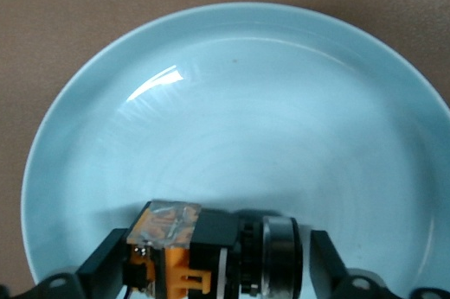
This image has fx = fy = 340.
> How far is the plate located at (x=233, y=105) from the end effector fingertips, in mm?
75 millimetres
